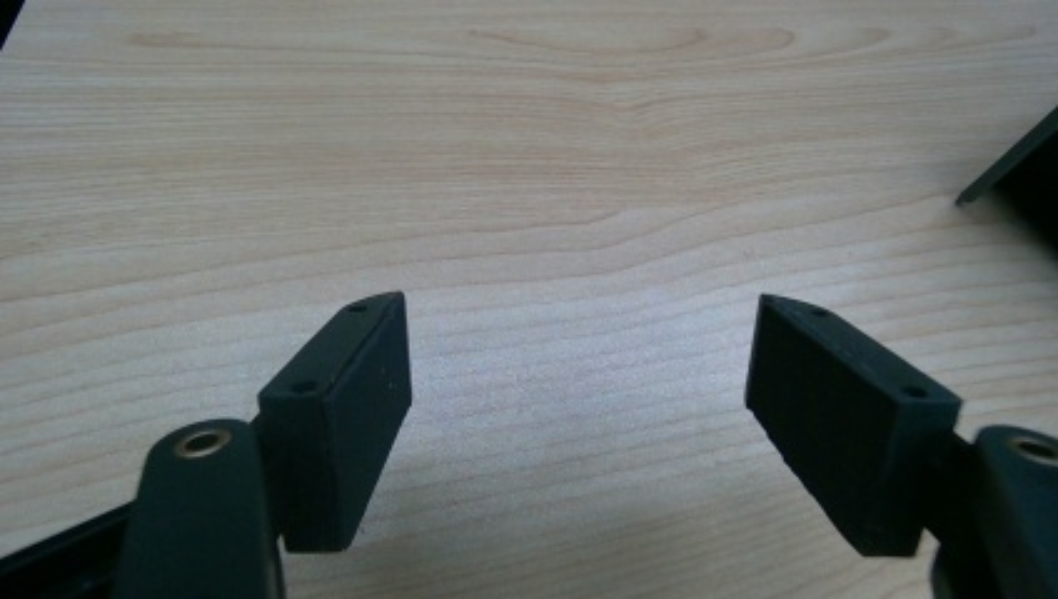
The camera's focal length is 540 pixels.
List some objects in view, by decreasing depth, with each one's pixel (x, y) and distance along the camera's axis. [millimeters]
- black plastic object: [872, 438], 85 mm
- black plastic object: [328, 425], 78 mm
- black plastic object: [200, 515], 61 mm

